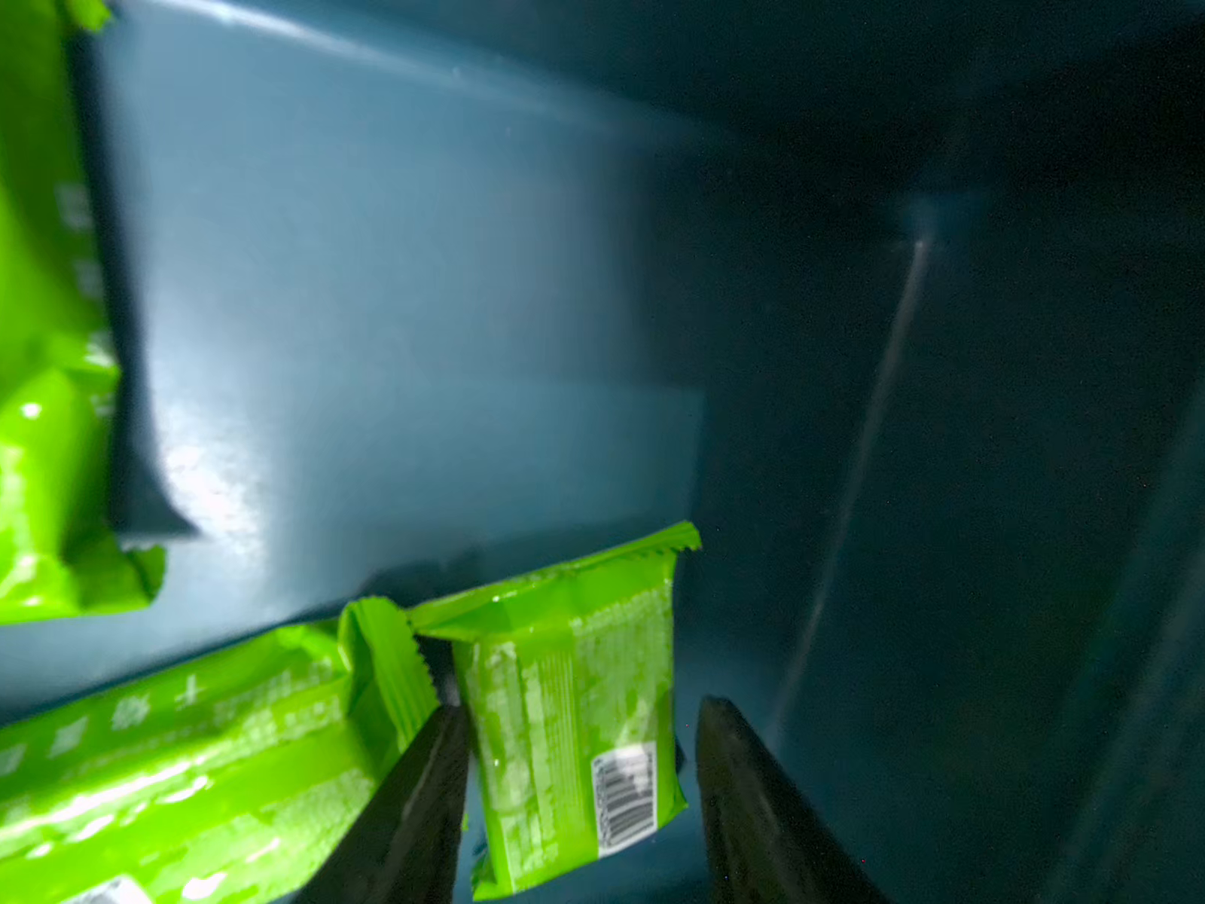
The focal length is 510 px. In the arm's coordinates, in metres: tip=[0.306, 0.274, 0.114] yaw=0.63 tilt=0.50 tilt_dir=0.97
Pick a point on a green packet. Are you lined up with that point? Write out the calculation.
Green packet: at (558, 751)
Where the gripper would land: (573, 723)
Offset right in the picture ≈ -0.003 m
Offset up in the picture ≈ -0.005 m
Picture right, in the arm's axes = (cos(yaw), sin(yaw)) = (cos(0.63), sin(0.63)) = (0.808, 0.589)
Picture up, in the arm's axes = (-sin(yaw), cos(yaw)) = (-0.589, 0.808)
Move = offset right × picture right + offset up × picture up = -0.003 × (0.808, 0.589) + (-0.005) × (-0.589, 0.808) = (0.001, -0.006) m
New position = tip + move = (0.306, 0.274) + (0.001, -0.006) = (0.307, 0.268) m
Distance to move = √(0.001² + (-0.006)²) = 0.006 m
Lined up (within 0.02 m)? 0.006 < 0.02, so yes
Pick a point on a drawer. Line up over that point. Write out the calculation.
Drawer: at (407, 313)
Where the gripper would land: (573, 723)
Offset right in the picture ≈ -0.021 m
Offset up in the picture ≈ 0.071 m
Picture right, in the arm's axes = (cos(yaw), sin(yaw)) = (cos(0.63), sin(0.63)) = (0.808, 0.589)
Picture up, in the arm's axes = (-sin(yaw), cos(yaw)) = (-0.589, 0.808)
Move = offset right × picture right + offset up × picture up = -0.021 × (0.808, 0.589) + 0.071 × (-0.589, 0.808) = (-0.059, 0.045) m
New position = tip + move = (0.306, 0.274) + (-0.059, 0.045) = (0.247, 0.319) m
Distance to move = √((-0.059)² + 0.045²) = 0.074 m
Already lined up (within 0.02 m)? 0.074 ≥ 0.02, so no
